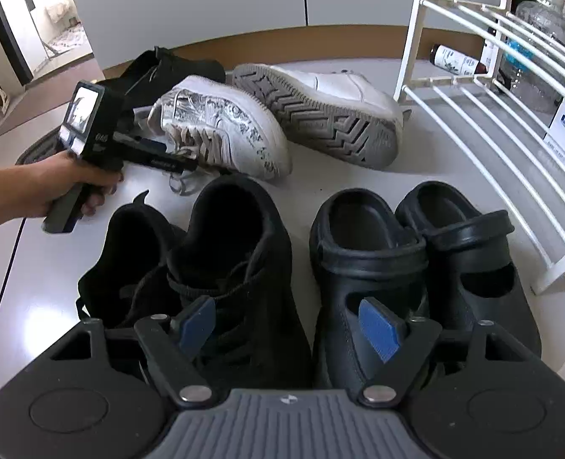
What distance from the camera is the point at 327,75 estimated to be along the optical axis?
434mm

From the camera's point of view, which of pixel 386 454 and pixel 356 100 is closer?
pixel 386 454

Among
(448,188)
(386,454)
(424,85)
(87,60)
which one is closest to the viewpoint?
(386,454)

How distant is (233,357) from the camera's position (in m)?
0.238

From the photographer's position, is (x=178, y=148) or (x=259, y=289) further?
(x=178, y=148)

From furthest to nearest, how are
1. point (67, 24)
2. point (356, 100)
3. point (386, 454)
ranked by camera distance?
point (67, 24) > point (356, 100) > point (386, 454)

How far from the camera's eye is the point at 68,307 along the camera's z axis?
1.169ft

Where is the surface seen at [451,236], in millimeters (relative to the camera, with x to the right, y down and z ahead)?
(147, 6, 244)

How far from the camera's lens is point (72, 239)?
42.3 centimetres

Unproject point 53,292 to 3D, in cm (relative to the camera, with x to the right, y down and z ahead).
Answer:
(-34.6, 9.4, 37.2)

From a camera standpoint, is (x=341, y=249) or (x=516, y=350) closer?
(x=516, y=350)

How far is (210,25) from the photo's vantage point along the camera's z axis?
548 mm

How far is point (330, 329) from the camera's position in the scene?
10.04 inches

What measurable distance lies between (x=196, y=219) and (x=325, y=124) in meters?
0.232

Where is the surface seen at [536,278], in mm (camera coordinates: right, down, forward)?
(334, 65, 308)

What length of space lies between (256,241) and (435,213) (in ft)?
0.680

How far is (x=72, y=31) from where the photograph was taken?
5.351 ft

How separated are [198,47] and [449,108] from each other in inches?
21.35

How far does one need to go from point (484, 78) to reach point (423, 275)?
554 mm

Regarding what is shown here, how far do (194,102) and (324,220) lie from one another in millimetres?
271

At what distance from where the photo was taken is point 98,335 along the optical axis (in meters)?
0.075

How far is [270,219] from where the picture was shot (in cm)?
29.9

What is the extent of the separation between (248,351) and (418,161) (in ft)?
1.224
